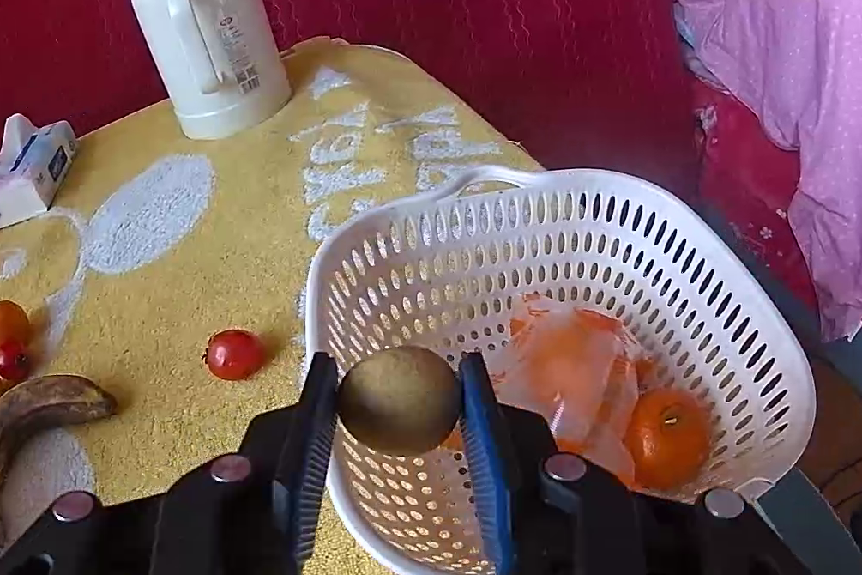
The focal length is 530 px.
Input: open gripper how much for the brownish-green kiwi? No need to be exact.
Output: I'd put it at 27 millimeters.
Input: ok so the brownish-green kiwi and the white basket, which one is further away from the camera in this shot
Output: Probably the white basket.
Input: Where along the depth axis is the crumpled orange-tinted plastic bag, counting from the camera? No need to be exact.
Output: The crumpled orange-tinted plastic bag sits about 178 millimeters away.
